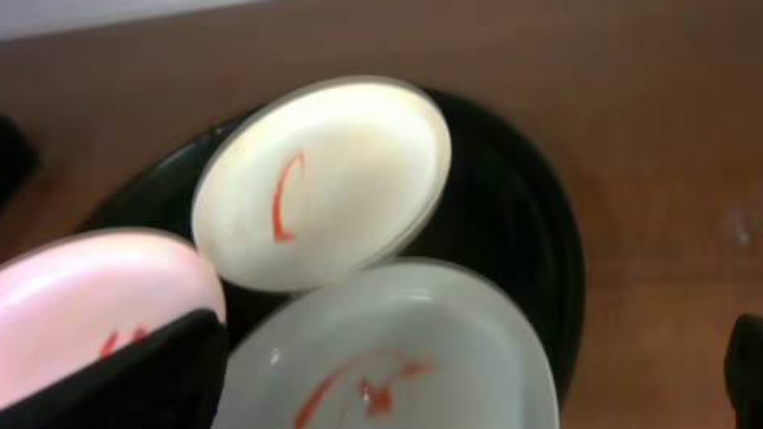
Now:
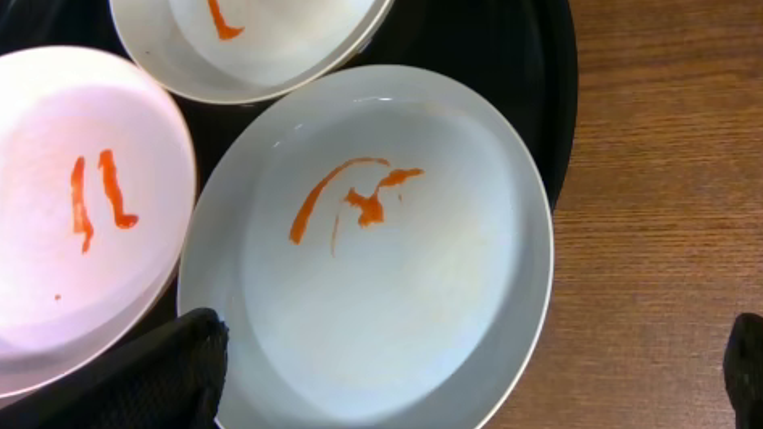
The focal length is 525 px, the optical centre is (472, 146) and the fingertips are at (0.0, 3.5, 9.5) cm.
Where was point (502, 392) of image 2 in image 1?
out of view
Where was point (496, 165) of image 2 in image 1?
[507, 360]
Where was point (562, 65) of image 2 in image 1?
[570, 274]
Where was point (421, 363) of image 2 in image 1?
out of view
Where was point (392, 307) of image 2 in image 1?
out of view
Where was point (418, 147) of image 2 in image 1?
[436, 342]
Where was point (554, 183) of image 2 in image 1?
[564, 379]
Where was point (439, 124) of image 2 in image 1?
[458, 322]
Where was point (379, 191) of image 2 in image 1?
[392, 382]
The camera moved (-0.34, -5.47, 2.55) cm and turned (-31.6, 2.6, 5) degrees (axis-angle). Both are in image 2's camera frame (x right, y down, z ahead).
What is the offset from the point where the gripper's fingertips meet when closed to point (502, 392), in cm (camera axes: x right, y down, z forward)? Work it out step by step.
Same point in image 1: out of view, so can't triangulate
Depth ≈ 20.5 cm
Right of the camera = (x - centre x) × depth / focal length = (502 - 472) × 20.5 / 525 = 1.2 cm
Down from the camera = (y - centre y) × depth / focal length = (392 - 146) × 20.5 / 525 = 9.6 cm
From the fingertips = (right, down, depth) - fingertips = (1.2, 9.6, 20.5) - (0.0, 3.5, 9.5) = (1.2, 6.1, 11.0) cm
Between the fingers? no
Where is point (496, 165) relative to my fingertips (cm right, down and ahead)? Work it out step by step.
Same point in image 1: (507, 360)
Lens distortion: small
Corrected for the turn = (507, 360) rotated by (31.6, -2.6, -5) degrees = (486, 56)
Shift in y = 56 - 165 = -109 px
Pixels from centre = 56 - 146 = -90 px
Depth = (focal length × move down - pixels from centre × move ahead) / shift = (525 × (-5.47) - (-90) × 2.55) / (-109) = (-2871.75 - (-229.5)) / (-109) = -2642.25 / (-109) = 24.2 cm
Right of the camera = (x - centre x) × depth / focal length = (496 - 472) × 24.2 / 525 = 1.1 cm
Down from the camera = (y - centre y) × depth / focal length = (165 - 146) × 24.2 / 525 = 0.9 cm
From the fingertips = (right, down, depth) - fingertips = (1.1, 0.9, 24.2) - (0.0, 3.5, 9.5) = (1.1, -2.6, 14.7) cm
Between the fingers? no
